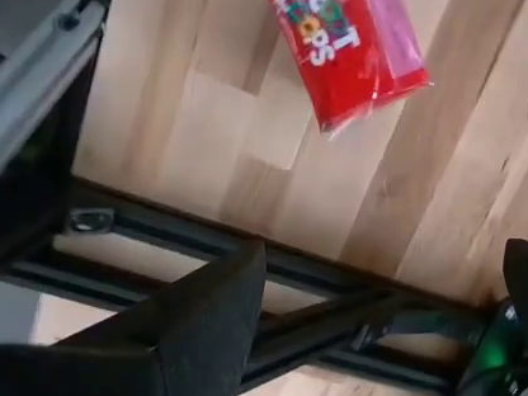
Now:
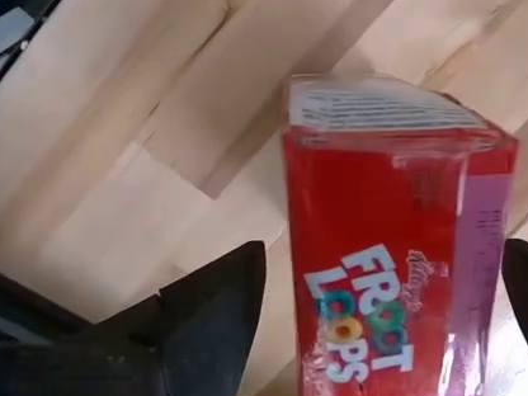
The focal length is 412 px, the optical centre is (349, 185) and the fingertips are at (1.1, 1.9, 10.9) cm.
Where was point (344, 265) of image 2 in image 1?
out of view
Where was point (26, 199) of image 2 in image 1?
[138, 137]
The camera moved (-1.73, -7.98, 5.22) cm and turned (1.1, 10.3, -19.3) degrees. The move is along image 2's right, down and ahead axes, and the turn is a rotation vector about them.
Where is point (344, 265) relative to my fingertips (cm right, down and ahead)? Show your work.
Match in image 1: out of view, so can't triangulate
Estimated depth ≈ 7.3 cm
Right of the camera = (x - centre x) * depth / focal length = (344 - 349) * 7.3 / 412 = -0.1 cm
Down from the camera = (y - centre y) * depth / focal length = (265 - 185) * 7.3 / 412 = 1.4 cm
From the fingertips = (right, down, depth) - fingertips = (-0.1, 1.4, 7.3) - (1.1, 1.9, 10.9) = (-1.2, -0.5, -3.6) cm
Is that point where the fingertips would close? maybe
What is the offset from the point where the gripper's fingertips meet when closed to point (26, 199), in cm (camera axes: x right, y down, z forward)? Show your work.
Match in image 1: (138, 137)
Lens distortion: small
Corrected for the turn = (138, 137) rotated by (-1.1, -10.3, 19.3) degrees = (68, 52)
Disparity in y = 52 - 199 = -147 px
Pixels from centre = 52 - 185 = -133 px
Depth = (focal length * move down - pixels from centre * move ahead) / disparity = (412 * (-7.98) - (-133) * 5.22) / (-147) = (-3287.76 - (-694.26)) / (-147) = -2593.5 / (-147) = 17.6 cm
Right of the camera ≈ -14.0 cm
Down from the camera ≈ 0.6 cm
From the fingertips = (right, down, depth) - fingertips = (-14.0, 0.6, 17.6) - (1.1, 1.9, 10.9) = (-15.1, -1.3, 6.7) cm
Is that point where the fingertips would close? no
